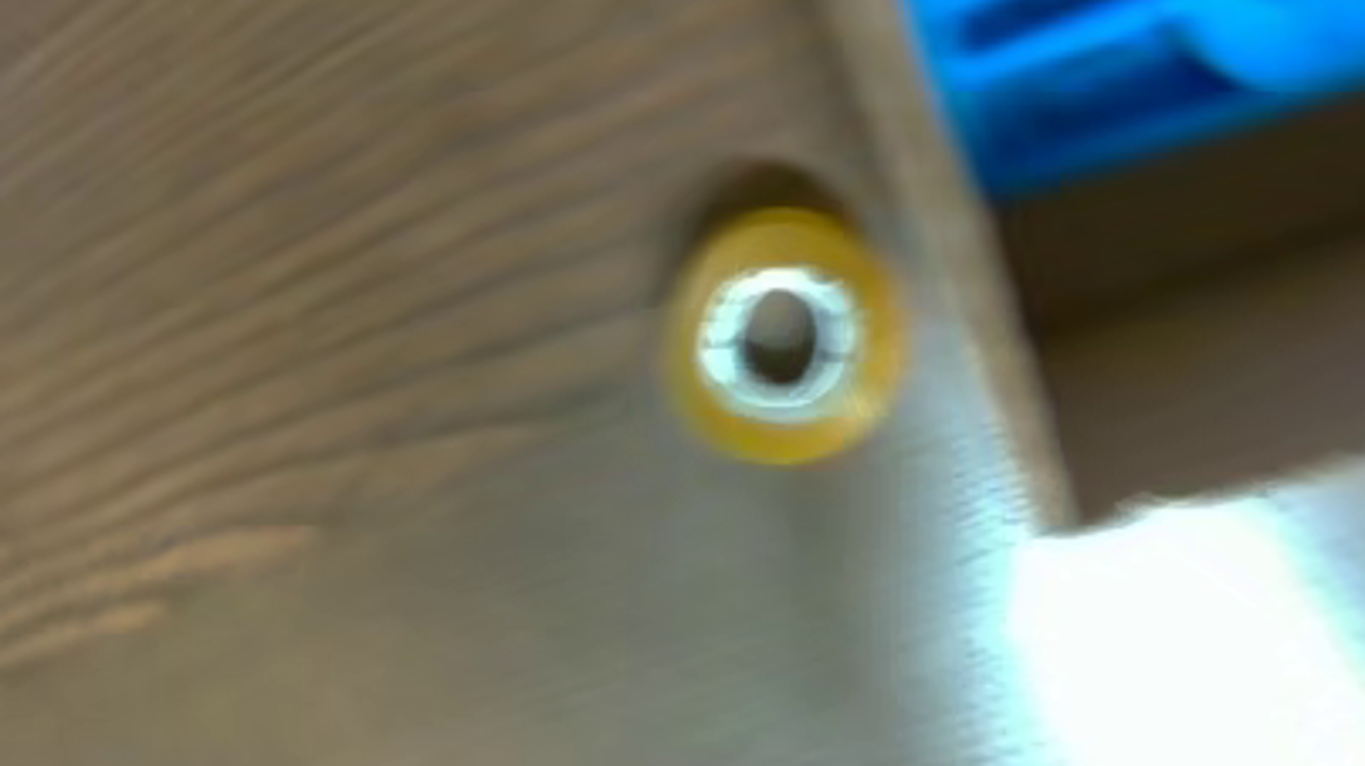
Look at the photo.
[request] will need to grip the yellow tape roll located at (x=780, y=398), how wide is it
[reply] About 5.4 centimetres.
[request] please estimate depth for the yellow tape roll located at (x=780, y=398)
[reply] About 25.6 centimetres.
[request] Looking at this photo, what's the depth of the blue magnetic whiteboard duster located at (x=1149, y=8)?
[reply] About 20.4 centimetres.
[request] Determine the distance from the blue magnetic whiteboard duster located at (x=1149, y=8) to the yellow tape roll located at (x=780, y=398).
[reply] About 10.6 centimetres.
